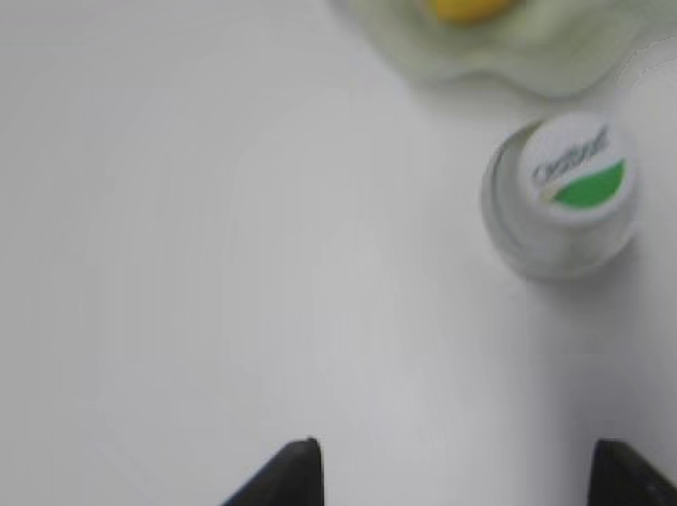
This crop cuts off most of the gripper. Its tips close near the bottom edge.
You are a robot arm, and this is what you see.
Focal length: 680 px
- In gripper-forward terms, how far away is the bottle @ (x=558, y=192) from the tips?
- Still 82 millimeters.
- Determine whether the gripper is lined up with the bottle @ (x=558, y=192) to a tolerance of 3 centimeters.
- No.
